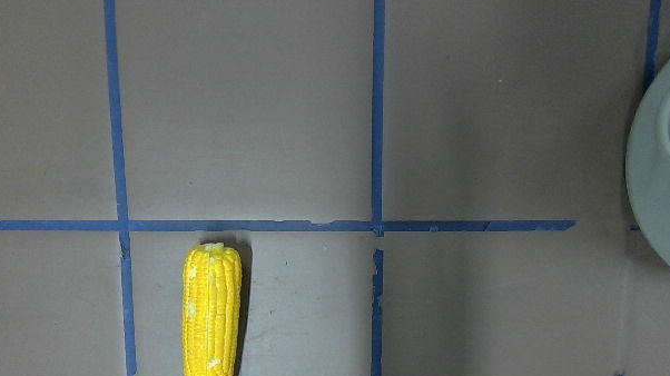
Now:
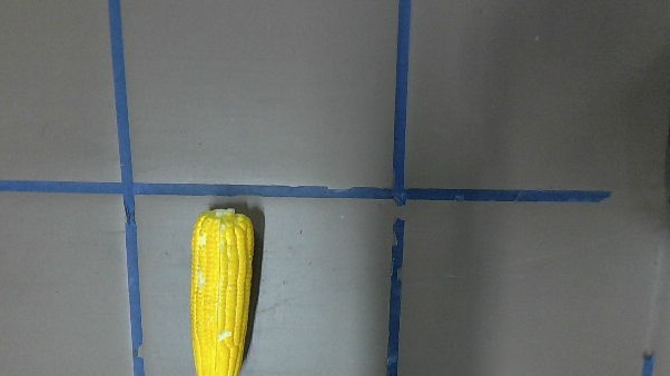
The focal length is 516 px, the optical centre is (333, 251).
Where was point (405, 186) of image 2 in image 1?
[383, 219]
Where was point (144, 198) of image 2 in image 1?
[138, 234]
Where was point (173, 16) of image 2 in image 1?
[166, 67]
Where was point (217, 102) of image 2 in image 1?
[207, 145]
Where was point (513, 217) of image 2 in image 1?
[485, 246]
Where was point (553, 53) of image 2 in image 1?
[515, 96]
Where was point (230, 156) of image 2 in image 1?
[220, 194]
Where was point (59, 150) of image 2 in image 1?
[59, 191]
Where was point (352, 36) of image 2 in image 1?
[330, 83]
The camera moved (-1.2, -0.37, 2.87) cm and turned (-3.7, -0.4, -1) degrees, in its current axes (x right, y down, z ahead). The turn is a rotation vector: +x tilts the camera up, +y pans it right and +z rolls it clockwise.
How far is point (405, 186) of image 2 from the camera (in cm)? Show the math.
Match in image 1: (383, 219)
Lens distortion: small
Without the rotation = (383, 219) rotated by (3.7, 0.4, 1) degrees = (388, 186)
Disparity in x = 388 - 405 = -17 px
Pixels from centre = 388 - 333 = 55 px
Depth = (focal length * move right - pixels from centre * move ahead) / disparity = (516 * (-1.2) - 55 * 2.87) / (-17) = (-619.2 - 157.85) / (-17) = -777.05 / (-17) = 45.7 cm
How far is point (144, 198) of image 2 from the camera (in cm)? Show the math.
Match in image 1: (138, 234)
Lens distortion: small
Without the rotation = (138, 234) rotated by (3.7, 0.4, 1) degrees = (142, 197)
Disparity in x = 142 - 144 = -2 px, too small to triangulate
Estimated depth ≈ 45.4 cm
